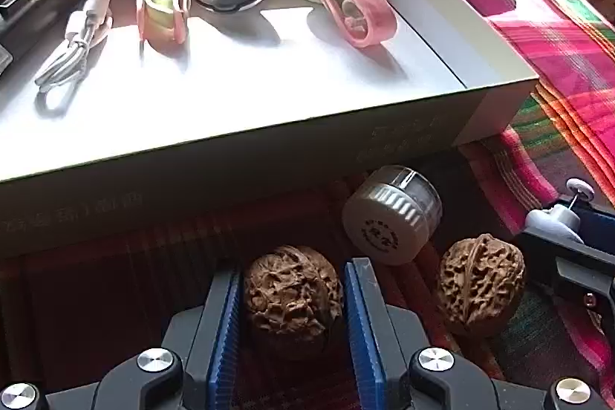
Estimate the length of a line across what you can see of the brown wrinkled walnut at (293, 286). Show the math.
Real span: about 2.9 cm
Opposite edges: (293, 246), (293, 359)
Span in pixels = 359 - 246 = 113 px
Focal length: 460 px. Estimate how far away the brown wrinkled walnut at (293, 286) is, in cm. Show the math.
Depth = focal length * real span / span in pixels = 460 * 2.9 / 113 = 11.8 cm
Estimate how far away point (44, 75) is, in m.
0.153
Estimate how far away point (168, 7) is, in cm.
18.3
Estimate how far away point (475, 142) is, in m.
0.190
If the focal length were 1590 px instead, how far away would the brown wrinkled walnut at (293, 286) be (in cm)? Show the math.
Depth = focal length * real span / span in pixels = 1590 * 2.9 / 113 = 40.8 cm
